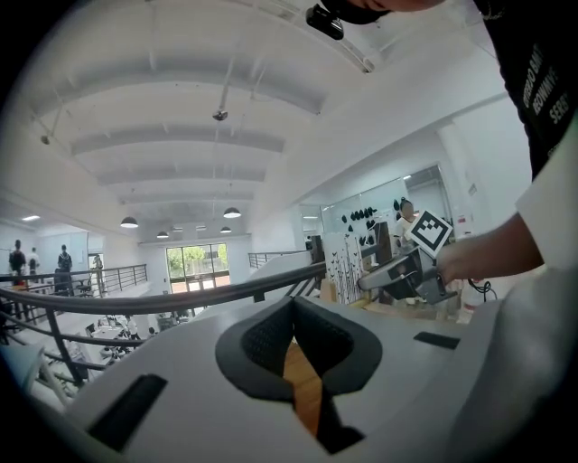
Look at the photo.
Prompt: From where the camera is, is point (231, 116) the more distant one compared to point (219, 167)? Return a boolean.
Response: false

Prompt: Could you figure out which of point (209, 184) and point (209, 243) is farther away?
Response: point (209, 243)

Prompt: What distance is point (330, 229) from the camera at? Answer in feet. Just the number.
Response: 14.8

Prompt: How far is point (197, 221) from where the picture was taken? Answer in feet. Just the number.
Response: 17.4

Prompt: Please determine how far apart point (219, 167) and point (209, 184) are. Answer in feet. Just the number.
Response: 2.9

Prompt: Where along the depth axis is point (340, 167), counting from the camera? Answer in feet. Just the number.
Response: 6.6

